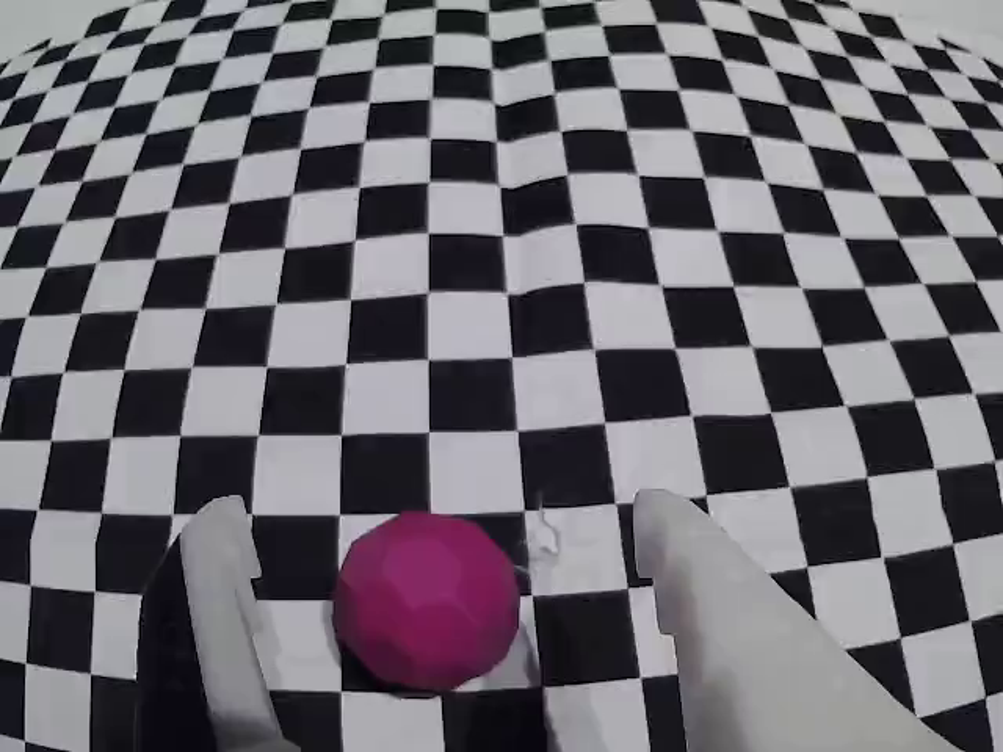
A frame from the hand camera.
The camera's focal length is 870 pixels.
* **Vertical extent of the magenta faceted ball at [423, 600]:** 3 cm.
